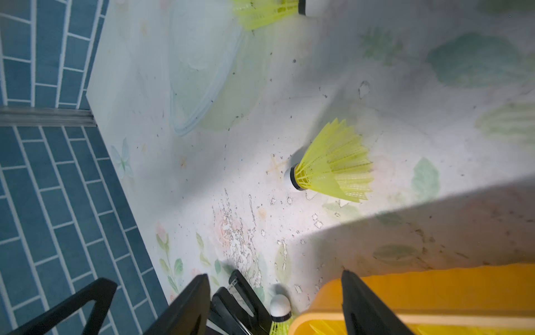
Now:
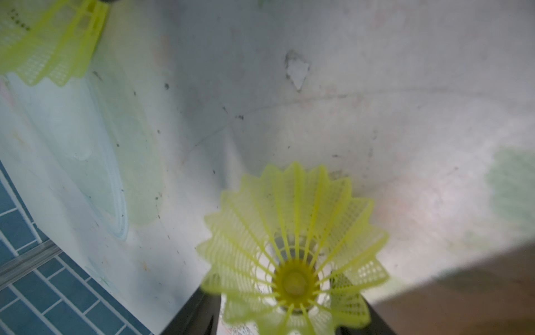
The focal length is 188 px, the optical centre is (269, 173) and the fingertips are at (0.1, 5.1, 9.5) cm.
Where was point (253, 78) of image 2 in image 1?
[342, 82]
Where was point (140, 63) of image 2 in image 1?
[286, 42]
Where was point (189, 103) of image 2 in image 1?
[301, 75]
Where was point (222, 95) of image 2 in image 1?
[322, 81]
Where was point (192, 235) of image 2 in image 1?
[247, 150]
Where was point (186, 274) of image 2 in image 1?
[218, 178]
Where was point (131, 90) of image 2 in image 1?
[270, 50]
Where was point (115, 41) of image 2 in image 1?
[280, 25]
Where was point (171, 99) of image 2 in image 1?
[292, 68]
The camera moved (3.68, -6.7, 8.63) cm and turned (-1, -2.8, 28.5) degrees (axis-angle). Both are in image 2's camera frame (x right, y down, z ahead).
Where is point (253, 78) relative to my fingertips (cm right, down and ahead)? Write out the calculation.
Same point in image 1: (342, 82)
Lens distortion: small, but non-square pixels can throw off triangulation
Estimated depth: about 8.3 cm
Right of the camera: about -0.7 cm
Down from the camera: about -3.9 cm
Offset = (right, down, depth) - fingertips = (-0.7, -3.9, 8.3) - (0.1, 5.1, 9.5) = (-0.8, -9.0, -1.2) cm
Is that point where the fingertips would close? no
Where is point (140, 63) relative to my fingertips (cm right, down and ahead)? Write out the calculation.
Same point in image 1: (286, 42)
Lens distortion: small, but non-square pixels can throw off triangulation
Estimated depth: about 10.6 cm
Right of the camera: about -7.3 cm
Down from the camera: about -5.8 cm
Offset = (right, down, depth) - fingertips = (-7.3, -5.8, 10.6) - (0.1, 5.1, 9.5) = (-7.4, -10.9, 1.1) cm
Is that point where the fingertips would close? no
